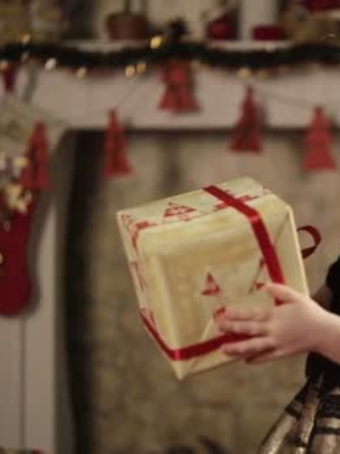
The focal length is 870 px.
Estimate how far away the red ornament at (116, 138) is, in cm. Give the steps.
Opposite edges: (115, 108), (115, 176)
True size ≈ 20.5 cm
Size in the image = 176 - 108 = 68 px
Distance from the camera = focal length × true size / size in the image = 870 × 20.5 / 68 = 262.3 cm
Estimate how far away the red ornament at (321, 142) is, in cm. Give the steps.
Opposite edges: (315, 106), (320, 170)
True size ≈ 18.6 cm
Size in the image = √((320 - 315)² + (170 - 106)²) = 64 px
Distance from the camera = focal length × true size / size in the image = 870 × 18.6 / 64 = 252.8 cm
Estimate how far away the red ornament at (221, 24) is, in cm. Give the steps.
Opposite edges: (205, 27), (237, 27)
True size ≈ 9.6 cm
Size in the image = 237 - 205 = 32 px
Distance from the camera = focal length × true size / size in the image = 870 × 9.6 / 32 = 261.0 cm
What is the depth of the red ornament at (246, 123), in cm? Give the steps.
Opposite edges: (249, 85), (246, 152)
True size ≈ 19.3 cm
Size in the image = √((249 - 246)² + (152 - 85)²) = 67 px
Distance from the camera = focal length × true size / size in the image = 870 × 19.3 / 67 = 250.6 cm
